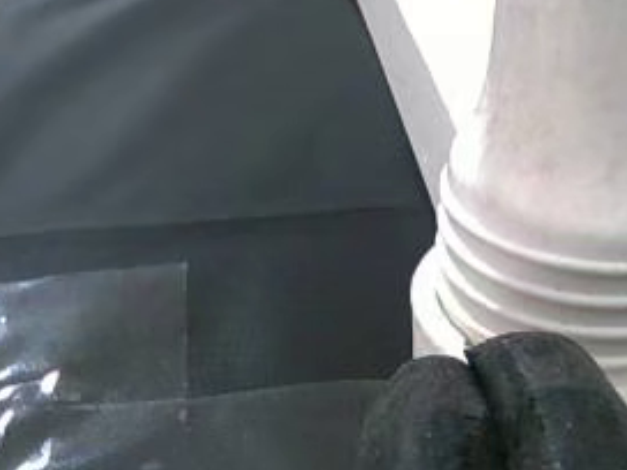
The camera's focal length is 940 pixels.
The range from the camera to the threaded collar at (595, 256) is 14.3 cm.
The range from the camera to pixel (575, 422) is 7.1 cm.
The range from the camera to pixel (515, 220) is 15.0 cm.
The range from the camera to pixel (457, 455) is 6.9 cm.
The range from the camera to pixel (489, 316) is 16.2 cm.
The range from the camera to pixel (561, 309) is 14.9 cm.
